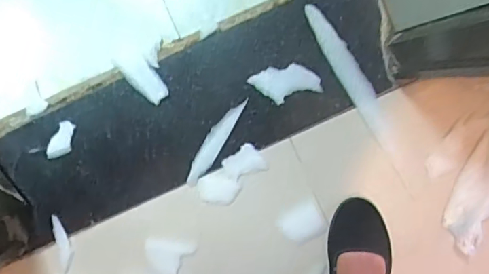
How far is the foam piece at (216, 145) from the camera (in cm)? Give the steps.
Edges: (245, 99), (196, 184)
Actual span ≈ 14.2 cm
Span in the image = √((245 − 196)² + (184 − 99)²) = 98 px
Focal length ≈ 510 px
Depth = focal length × actual span ÷ span in the image = 510 × 14.2 ÷ 98 = 73.9 cm
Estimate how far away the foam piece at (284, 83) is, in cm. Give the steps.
Edges: (246, 80), (322, 90)
Actual span ≈ 11.0 cm
Span in the image = √((322 − 246)² + (90 − 80)²) = 77 px
Depth = focal length × actual span ÷ span in the image = 510 × 11.0 ÷ 77 = 72.9 cm
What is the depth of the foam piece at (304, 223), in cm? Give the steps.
Edges: (282, 233), (321, 212)
Actual span ≈ 6.5 cm
Span in the image = √((321 − 282)² + (233 − 212)²) = 44 px
Depth = focal length × actual span ÷ span in the image = 510 × 6.5 ÷ 44 = 75.3 cm
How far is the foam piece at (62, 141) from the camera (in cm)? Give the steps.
Edges: (64, 120), (57, 157)
Actual span ≈ 5.5 cm
Span in the image = √((64 − 57)² + (157 − 120)²) = 38 px
Depth = focal length × actual span ÷ span in the image = 510 × 5.5 ÷ 38 = 73.8 cm
